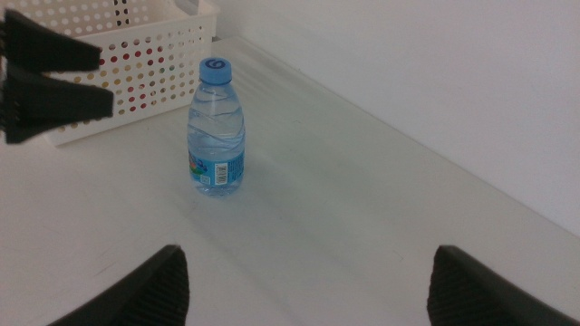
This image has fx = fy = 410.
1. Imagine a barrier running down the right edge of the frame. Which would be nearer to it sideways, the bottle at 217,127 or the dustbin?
the bottle
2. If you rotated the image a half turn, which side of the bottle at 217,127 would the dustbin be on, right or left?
right
